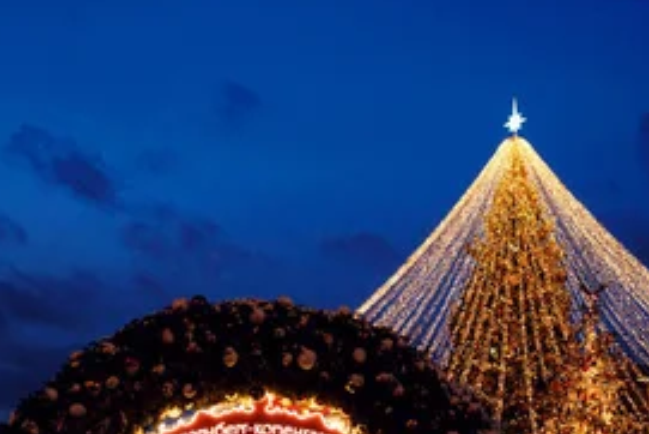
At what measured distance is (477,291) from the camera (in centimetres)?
3590

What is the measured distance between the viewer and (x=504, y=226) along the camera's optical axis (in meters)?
35.2

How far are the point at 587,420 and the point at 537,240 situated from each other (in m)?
4.91

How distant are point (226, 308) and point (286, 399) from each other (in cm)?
120

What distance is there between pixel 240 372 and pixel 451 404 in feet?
6.00

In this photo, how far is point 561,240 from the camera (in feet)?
107

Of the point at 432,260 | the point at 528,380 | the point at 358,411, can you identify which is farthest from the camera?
the point at 528,380

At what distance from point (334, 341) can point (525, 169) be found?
22649 millimetres

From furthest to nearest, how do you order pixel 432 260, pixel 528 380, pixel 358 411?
pixel 528 380
pixel 432 260
pixel 358 411

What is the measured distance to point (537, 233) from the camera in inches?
1393

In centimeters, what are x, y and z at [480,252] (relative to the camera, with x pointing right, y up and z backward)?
(406, -94, -3481)

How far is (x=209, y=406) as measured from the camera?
1199 cm

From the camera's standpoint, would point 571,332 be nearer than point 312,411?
No

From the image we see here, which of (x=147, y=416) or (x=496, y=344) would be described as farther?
(x=496, y=344)

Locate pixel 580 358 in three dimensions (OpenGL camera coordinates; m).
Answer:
(6.75, -3.73, -34.95)

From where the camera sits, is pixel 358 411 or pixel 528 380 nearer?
pixel 358 411

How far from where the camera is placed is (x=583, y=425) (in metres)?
34.6

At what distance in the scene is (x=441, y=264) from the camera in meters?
27.4

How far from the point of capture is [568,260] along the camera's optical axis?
33.3 metres

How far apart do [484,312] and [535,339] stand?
69.7 inches

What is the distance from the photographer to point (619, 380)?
1398 inches

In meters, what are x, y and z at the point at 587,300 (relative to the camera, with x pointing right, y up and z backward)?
(6.97, -2.22, -35.10)

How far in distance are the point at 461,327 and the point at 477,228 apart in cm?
285
